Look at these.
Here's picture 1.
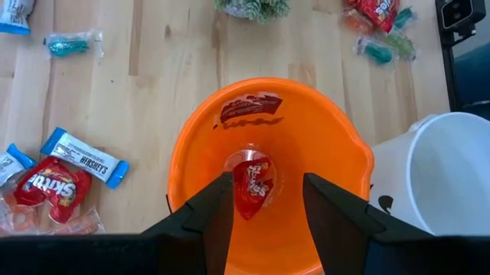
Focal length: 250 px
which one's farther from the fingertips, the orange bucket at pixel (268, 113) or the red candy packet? red candy packet
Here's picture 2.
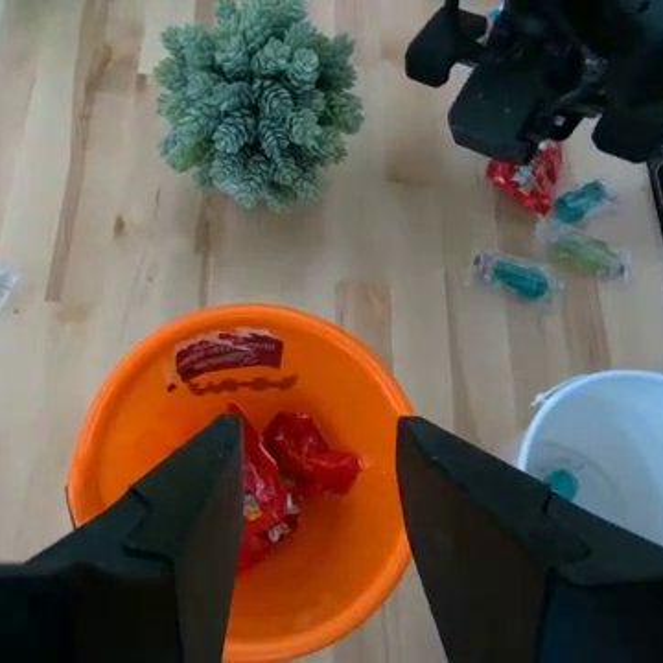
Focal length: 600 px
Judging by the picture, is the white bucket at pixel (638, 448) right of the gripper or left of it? right
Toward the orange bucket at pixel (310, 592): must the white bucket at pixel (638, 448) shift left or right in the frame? left
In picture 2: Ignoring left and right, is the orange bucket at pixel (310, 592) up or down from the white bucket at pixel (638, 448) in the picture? down
